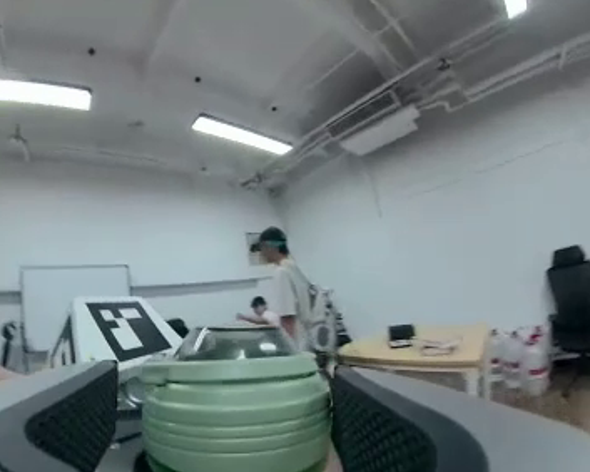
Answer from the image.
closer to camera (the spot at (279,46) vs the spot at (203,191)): The spot at (279,46).
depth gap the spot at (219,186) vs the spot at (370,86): 0.9 metres.
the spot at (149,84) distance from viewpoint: 2.1 metres.
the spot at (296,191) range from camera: 4.7 metres.
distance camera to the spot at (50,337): 1.7 metres.
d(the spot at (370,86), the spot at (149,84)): 2.7 metres.
